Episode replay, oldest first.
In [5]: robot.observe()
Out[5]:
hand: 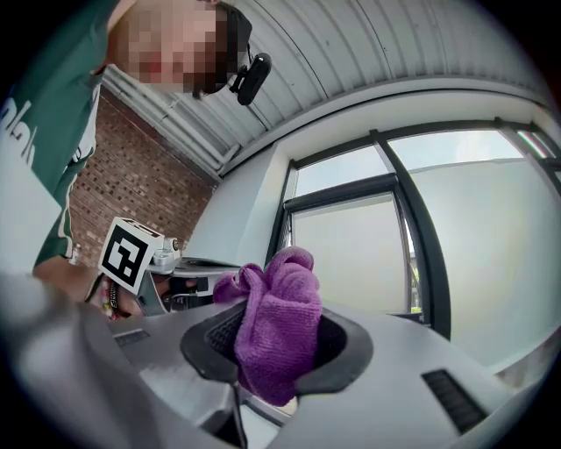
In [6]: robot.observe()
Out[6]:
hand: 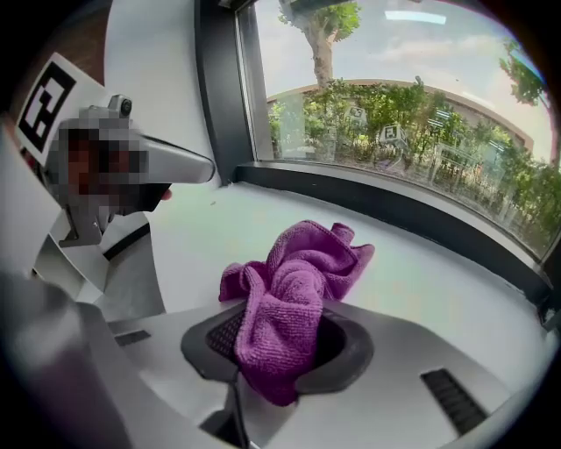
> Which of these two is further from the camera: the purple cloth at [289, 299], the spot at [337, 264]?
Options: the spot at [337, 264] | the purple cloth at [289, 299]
the spot at [337, 264]
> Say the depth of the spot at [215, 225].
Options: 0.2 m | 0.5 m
0.2 m
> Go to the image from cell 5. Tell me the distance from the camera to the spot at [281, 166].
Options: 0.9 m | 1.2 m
1.2 m
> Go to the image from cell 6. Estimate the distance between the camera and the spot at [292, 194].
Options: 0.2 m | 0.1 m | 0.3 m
0.3 m
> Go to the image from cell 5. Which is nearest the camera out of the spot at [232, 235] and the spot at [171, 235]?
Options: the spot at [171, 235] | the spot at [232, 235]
the spot at [232, 235]
